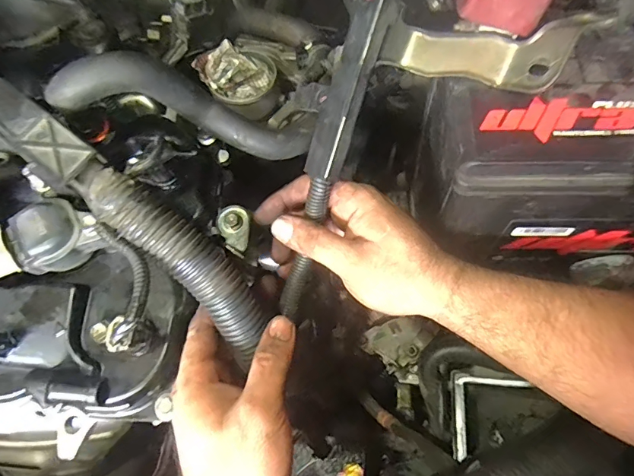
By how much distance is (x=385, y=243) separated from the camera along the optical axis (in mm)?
263

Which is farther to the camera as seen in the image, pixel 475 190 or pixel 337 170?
pixel 337 170

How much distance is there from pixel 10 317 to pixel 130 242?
0.098 meters

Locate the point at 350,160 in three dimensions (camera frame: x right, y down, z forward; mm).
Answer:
(40, -92, 507)

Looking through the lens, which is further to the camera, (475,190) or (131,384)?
(131,384)

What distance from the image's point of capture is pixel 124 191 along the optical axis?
0.236m

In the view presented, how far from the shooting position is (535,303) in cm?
25.3

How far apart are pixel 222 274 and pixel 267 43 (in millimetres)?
250

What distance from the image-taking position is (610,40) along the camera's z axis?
255 mm

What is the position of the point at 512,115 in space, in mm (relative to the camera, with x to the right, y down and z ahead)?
(107, -67, 235)

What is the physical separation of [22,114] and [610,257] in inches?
15.80

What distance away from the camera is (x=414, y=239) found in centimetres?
27.0

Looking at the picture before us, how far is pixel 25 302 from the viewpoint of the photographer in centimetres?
26.4

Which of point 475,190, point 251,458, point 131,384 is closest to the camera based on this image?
point 251,458

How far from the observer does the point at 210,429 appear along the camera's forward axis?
0.225 meters

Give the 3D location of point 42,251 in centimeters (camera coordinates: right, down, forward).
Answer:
(-16.4, 0.8, 25.6)

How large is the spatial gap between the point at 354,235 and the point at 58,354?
199 mm

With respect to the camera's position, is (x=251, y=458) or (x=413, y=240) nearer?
(x=251, y=458)

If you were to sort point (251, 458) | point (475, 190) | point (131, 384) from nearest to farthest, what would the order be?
point (251, 458) → point (475, 190) → point (131, 384)

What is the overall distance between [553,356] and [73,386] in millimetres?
270

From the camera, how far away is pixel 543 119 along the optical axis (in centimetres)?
23.3

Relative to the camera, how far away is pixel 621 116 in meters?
0.231

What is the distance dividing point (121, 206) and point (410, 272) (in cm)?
17.2
